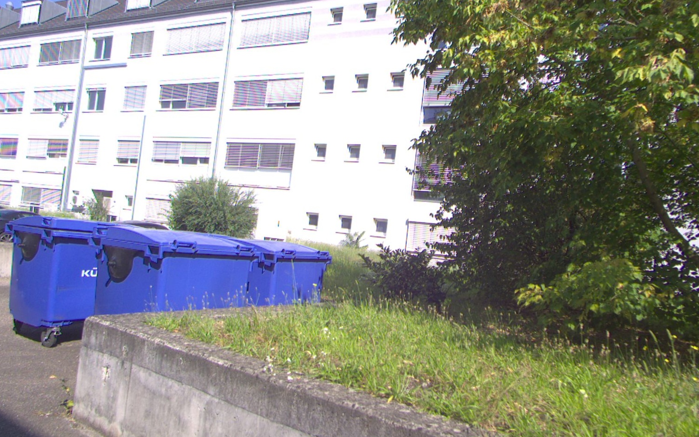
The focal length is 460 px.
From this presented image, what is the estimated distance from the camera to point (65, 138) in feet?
95.9

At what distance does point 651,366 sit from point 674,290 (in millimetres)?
655

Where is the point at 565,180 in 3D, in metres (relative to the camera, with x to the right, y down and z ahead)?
(2.82, -0.47, 5.93)

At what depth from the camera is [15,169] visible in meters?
31.2

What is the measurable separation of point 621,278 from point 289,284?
3.25 meters

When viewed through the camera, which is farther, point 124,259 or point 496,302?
point 496,302

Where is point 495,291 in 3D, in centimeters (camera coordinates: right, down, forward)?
(221, 107, 683)

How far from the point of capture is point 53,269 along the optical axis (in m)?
4.72

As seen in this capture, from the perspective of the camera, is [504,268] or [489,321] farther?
[504,268]

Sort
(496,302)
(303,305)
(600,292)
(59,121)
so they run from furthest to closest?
(59,121), (496,302), (303,305), (600,292)

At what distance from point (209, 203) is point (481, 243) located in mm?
12736

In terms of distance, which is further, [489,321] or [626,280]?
[489,321]

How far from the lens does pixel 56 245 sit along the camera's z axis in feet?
15.6

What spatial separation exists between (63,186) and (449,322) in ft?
100

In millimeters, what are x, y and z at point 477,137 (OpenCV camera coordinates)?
(1313, -791, 4674)

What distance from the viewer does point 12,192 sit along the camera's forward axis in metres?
31.1

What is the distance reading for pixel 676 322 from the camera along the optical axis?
395 cm

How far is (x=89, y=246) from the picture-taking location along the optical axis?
13.4ft

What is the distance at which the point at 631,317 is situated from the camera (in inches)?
133

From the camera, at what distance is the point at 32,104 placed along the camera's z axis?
31.1 meters

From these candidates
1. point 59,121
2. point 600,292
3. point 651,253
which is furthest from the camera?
point 59,121

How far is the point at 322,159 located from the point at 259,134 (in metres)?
3.79

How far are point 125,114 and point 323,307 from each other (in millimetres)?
26184
